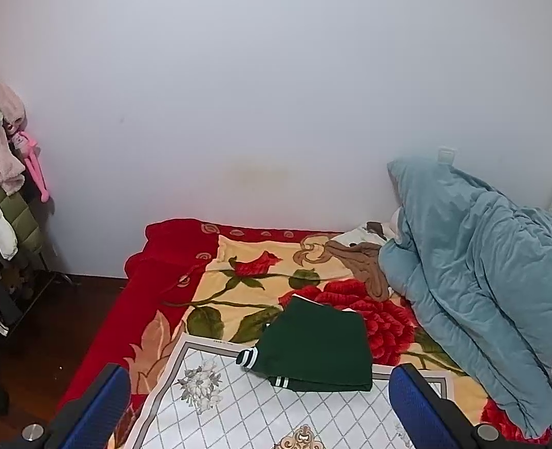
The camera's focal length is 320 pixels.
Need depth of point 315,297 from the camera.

Somewhere near 98.2 centimetres.

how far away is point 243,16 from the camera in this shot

That's 94.5 centimetres.

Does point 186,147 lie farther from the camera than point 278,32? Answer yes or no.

yes

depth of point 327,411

Around 64.1 centimetres.

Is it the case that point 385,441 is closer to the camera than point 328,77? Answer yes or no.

yes

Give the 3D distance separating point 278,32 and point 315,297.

Straight line: 92.9 centimetres.

